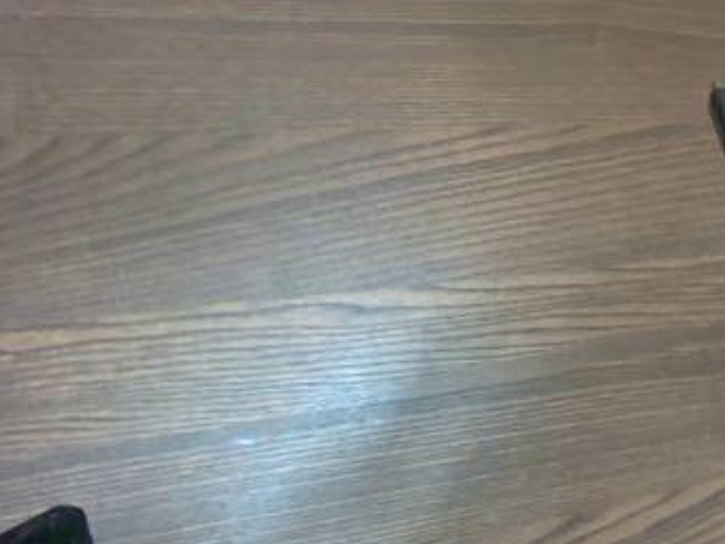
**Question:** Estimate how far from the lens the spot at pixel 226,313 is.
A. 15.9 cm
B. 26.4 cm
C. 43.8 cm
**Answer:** C

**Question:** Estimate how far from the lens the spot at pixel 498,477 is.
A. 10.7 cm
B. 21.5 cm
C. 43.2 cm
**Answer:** C

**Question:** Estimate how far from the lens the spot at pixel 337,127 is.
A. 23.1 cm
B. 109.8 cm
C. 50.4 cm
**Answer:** C

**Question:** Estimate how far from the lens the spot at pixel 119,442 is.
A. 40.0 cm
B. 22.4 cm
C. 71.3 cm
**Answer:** A

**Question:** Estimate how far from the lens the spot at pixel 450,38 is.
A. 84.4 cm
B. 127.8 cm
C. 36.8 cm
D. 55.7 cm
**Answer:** D

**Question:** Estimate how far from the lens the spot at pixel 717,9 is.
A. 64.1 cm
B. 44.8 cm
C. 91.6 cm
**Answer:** A

